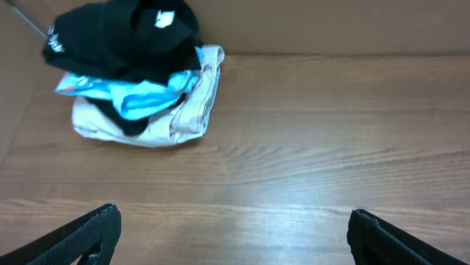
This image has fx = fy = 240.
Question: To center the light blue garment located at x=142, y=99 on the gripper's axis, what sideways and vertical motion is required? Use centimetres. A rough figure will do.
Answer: Left 15 cm / down 5 cm.

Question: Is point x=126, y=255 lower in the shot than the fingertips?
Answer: Yes.

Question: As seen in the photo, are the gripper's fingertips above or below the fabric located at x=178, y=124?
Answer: Below.

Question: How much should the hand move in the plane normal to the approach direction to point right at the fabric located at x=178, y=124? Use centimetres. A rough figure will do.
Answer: Left 10 cm / down 11 cm.

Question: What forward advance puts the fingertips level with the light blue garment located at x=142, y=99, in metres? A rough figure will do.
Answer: 0.30 m.

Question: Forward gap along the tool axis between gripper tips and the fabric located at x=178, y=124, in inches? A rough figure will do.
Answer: 13 in.

